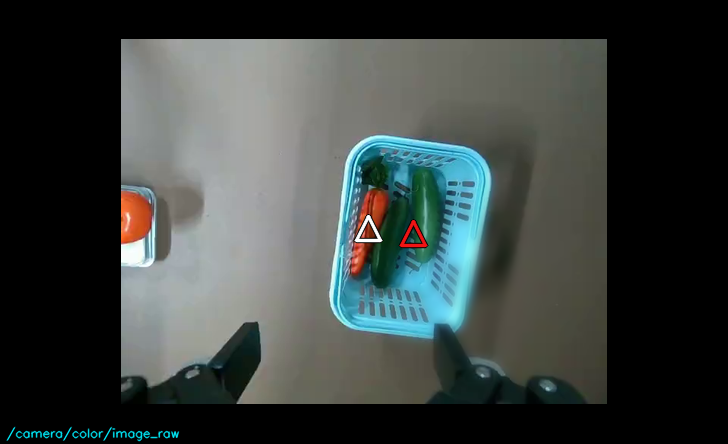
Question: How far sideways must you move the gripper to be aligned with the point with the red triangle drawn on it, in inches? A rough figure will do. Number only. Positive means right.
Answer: 4

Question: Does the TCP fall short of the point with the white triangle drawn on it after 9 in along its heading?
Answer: Yes

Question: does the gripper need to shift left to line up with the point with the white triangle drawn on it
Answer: No

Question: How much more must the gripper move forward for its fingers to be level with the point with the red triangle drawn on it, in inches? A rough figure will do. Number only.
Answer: 15

